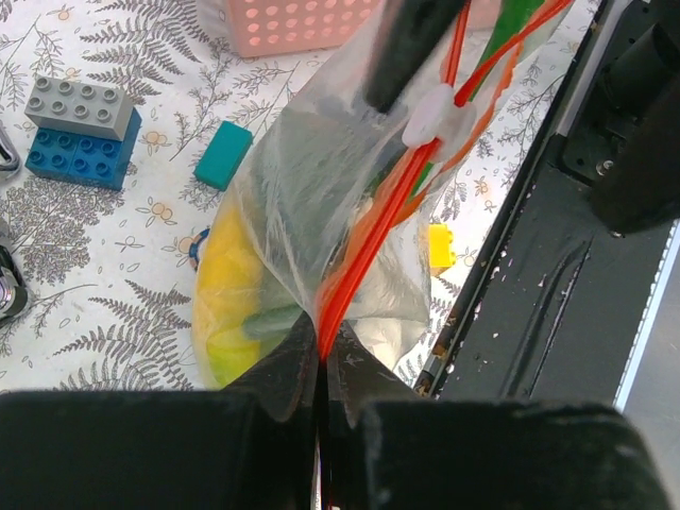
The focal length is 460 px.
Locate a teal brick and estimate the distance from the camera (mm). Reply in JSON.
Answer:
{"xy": [223, 155], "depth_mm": 347}

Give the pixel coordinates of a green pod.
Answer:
[273, 319]

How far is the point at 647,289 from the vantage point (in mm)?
363

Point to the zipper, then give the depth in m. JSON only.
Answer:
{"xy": [375, 236], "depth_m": 0.105}

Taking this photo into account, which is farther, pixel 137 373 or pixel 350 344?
pixel 137 373

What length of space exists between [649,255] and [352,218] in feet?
1.171

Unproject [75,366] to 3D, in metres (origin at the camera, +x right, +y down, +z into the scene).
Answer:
(-0.183, 0.077, 0.309)

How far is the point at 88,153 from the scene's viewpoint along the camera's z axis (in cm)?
33.0

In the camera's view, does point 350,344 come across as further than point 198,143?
No

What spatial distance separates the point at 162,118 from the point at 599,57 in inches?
15.19

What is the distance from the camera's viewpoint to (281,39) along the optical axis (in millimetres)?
368

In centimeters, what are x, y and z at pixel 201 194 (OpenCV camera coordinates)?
(-10.7, -4.6, 35.0)

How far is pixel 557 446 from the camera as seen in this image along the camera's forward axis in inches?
1.25

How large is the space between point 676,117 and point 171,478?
3.60 inches

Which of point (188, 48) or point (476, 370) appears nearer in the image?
point (476, 370)

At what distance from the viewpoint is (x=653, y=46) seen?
1.138 ft

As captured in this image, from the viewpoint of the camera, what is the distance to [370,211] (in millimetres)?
109

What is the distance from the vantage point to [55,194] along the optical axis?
339 mm

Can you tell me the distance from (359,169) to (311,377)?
0.181 ft

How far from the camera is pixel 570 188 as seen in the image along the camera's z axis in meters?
0.381
